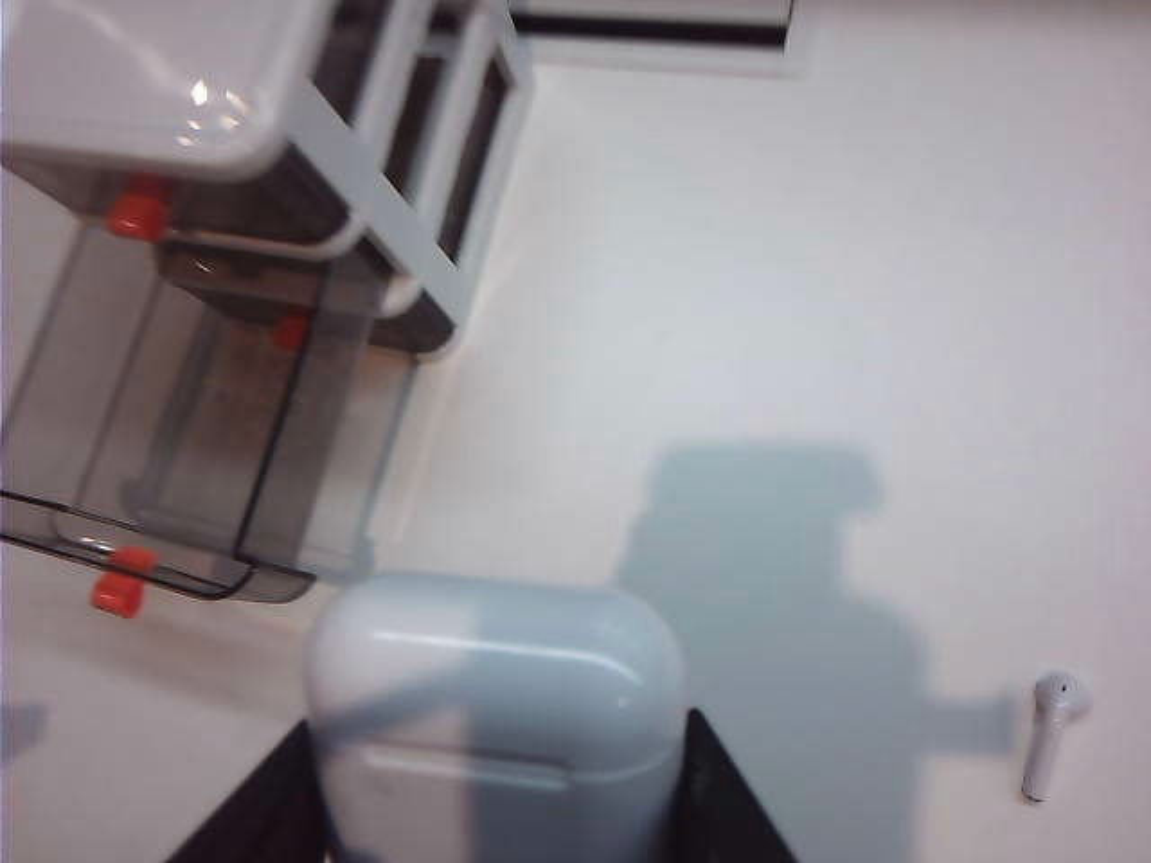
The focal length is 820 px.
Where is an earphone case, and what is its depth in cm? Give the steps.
Pixel: (490, 721)
Edge pixels: (308, 718), (684, 718)
Size in pixels = 684 - 308 = 376 px
True size ≈ 4.0 cm
Distance from the camera = focal length · true size / size in pixels = 820 · 4.0 / 376 = 8.7 cm
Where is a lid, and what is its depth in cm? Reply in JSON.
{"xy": [490, 657], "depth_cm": 8.3}
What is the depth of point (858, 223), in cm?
35.8
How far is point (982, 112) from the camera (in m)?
0.360
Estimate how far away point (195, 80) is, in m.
0.248
